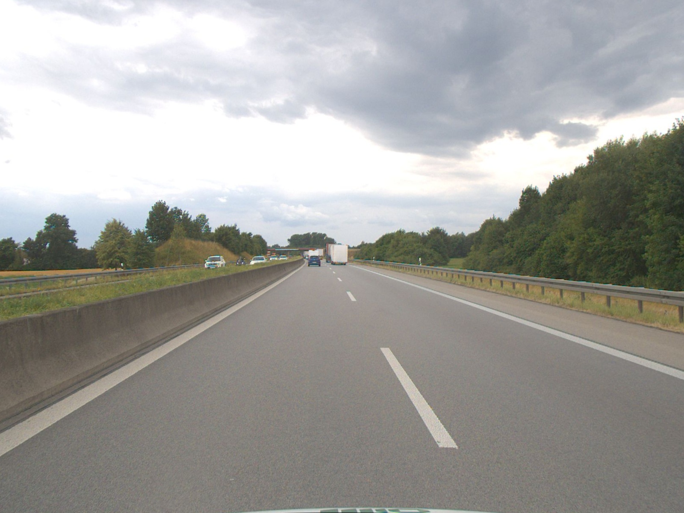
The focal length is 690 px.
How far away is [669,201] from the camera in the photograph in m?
57.6

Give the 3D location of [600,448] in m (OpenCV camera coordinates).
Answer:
(2.05, 1.45, 5.51)

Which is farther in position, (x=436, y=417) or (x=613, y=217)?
(x=613, y=217)

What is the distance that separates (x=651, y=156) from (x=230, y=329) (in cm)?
5893

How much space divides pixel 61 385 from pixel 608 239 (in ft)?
231

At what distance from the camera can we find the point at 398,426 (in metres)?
6.19

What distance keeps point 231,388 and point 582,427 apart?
12.4 feet

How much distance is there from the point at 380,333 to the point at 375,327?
44.0 inches

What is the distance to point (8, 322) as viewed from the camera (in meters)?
6.95

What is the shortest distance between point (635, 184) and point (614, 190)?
9.79 feet

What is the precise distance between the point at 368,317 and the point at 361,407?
9835 mm

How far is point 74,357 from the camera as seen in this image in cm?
840

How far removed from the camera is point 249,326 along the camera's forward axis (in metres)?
14.6

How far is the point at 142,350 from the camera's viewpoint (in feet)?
35.4

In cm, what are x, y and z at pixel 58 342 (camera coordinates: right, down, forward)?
(-331, 95, 803)

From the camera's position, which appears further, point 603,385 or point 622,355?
point 622,355

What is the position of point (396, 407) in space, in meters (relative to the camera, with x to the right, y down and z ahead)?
(0.55, 1.43, 6.89)

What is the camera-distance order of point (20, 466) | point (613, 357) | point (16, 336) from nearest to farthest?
point (20, 466) → point (16, 336) → point (613, 357)

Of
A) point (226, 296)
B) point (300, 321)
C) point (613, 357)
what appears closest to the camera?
point (613, 357)

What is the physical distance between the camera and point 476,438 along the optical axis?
19.0ft

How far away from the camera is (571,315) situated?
17.6 m

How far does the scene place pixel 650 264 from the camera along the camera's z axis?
65.3 meters

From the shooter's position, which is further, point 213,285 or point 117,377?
point 213,285
